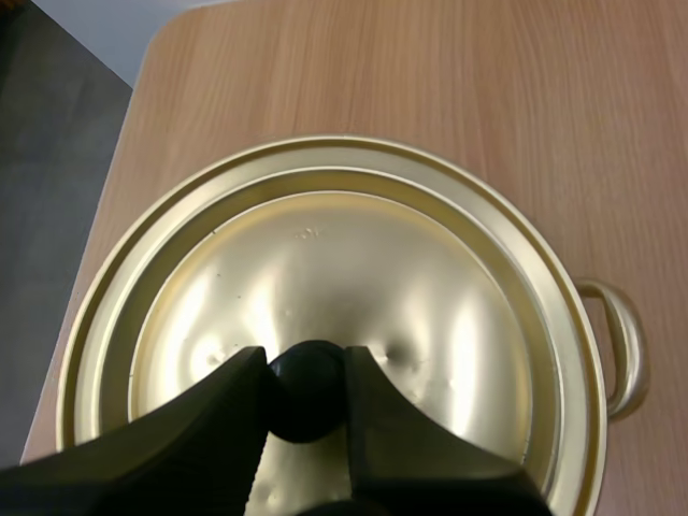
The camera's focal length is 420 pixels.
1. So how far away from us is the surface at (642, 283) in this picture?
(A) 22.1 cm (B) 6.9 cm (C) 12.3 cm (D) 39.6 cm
(A) 22.1 cm
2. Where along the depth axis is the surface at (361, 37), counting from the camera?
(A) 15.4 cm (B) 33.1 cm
(B) 33.1 cm
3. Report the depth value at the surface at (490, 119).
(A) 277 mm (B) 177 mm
(A) 277 mm
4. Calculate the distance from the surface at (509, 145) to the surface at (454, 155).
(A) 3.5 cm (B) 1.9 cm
(A) 3.5 cm
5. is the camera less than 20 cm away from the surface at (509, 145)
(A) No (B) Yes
(A) No
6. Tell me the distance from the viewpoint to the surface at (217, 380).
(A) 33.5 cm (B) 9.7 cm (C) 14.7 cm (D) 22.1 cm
(B) 9.7 cm
